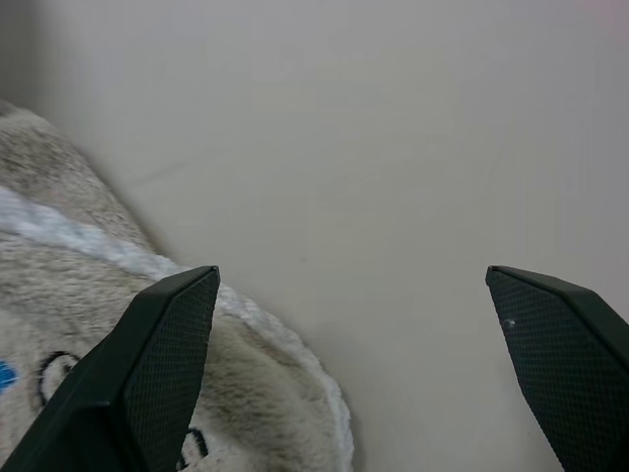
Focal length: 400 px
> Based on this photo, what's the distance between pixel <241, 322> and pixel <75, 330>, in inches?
2.0
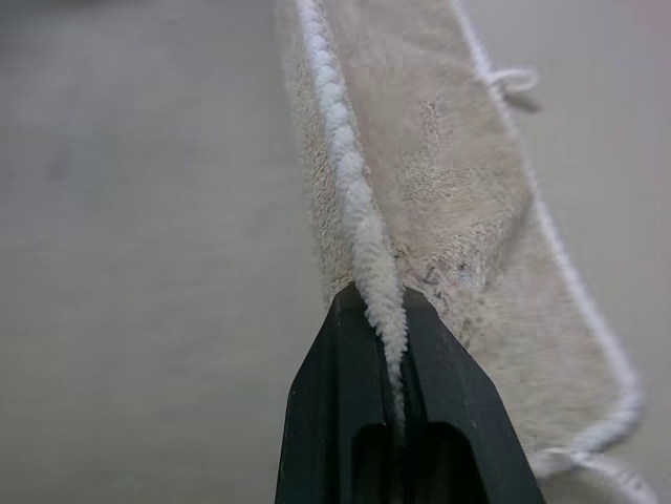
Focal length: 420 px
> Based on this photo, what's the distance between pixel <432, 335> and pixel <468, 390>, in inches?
0.4
